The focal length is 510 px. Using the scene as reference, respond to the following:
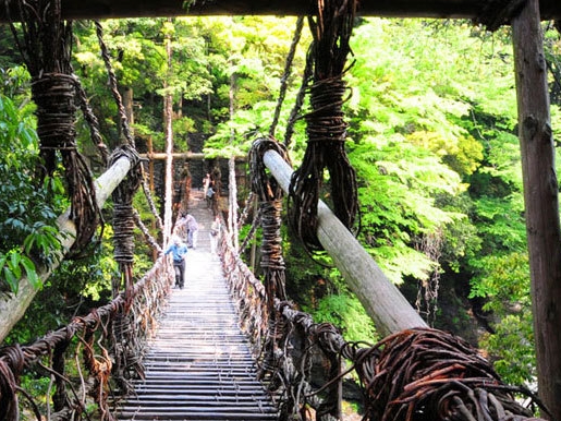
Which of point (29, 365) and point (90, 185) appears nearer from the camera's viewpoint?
point (29, 365)

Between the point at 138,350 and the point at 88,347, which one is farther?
the point at 138,350

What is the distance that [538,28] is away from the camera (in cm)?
241

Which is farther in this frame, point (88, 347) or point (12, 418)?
point (88, 347)

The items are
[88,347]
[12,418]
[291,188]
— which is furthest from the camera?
[291,188]

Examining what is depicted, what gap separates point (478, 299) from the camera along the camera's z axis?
12.5 m

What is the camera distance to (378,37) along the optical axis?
692 centimetres

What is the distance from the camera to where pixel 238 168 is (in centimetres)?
2234

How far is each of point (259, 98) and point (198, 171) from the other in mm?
9093

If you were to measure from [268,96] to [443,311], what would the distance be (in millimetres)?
6323

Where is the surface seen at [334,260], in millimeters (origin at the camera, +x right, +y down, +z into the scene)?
(229, 235, 2364)

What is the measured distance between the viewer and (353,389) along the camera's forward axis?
9977 millimetres

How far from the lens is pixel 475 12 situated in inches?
97.4

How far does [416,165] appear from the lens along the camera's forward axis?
7.46 meters

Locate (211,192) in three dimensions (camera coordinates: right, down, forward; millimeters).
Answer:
(-2530, -580, 17952)

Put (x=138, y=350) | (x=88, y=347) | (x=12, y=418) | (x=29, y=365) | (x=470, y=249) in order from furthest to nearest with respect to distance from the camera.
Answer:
1. (x=470, y=249)
2. (x=138, y=350)
3. (x=88, y=347)
4. (x=29, y=365)
5. (x=12, y=418)

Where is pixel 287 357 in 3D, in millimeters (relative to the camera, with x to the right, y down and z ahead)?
(22, 839, 2866)

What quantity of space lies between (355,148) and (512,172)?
3.44 m

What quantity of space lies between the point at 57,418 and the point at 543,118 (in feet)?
7.74

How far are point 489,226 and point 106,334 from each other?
30.2 ft

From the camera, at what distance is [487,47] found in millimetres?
7850

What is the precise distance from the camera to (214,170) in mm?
17574

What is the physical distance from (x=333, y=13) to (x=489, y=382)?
168 centimetres
